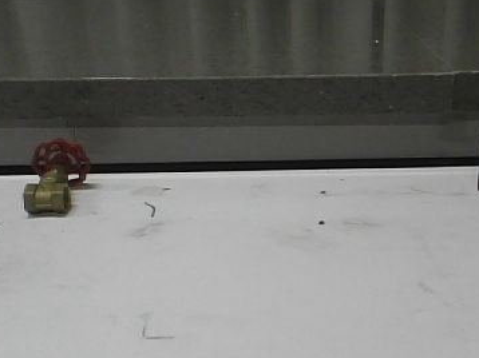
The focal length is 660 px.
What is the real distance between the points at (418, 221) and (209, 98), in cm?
22.9
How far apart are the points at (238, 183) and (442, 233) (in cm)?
20.6
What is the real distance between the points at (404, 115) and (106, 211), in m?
0.294
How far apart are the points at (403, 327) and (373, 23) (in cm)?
95.0
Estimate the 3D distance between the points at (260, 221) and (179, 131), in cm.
15.5
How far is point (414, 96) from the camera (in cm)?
61.9
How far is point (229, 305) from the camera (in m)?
0.438
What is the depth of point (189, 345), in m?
0.398
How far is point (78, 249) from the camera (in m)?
0.511
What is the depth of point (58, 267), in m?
0.488
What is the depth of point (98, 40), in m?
1.338
